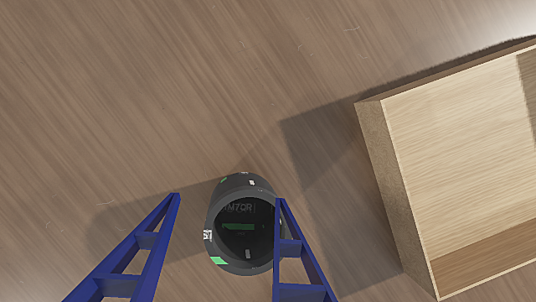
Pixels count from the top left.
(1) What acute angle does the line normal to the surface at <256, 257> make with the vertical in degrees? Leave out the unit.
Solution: 90
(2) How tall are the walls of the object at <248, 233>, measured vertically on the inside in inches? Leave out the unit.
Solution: 2.6
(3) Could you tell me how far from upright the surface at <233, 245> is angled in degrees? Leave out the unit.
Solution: 0
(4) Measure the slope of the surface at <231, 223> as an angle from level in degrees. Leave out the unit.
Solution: 1
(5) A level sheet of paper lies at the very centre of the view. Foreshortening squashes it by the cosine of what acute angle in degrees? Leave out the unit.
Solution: 9
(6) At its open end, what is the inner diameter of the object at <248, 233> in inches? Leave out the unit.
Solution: 1.9
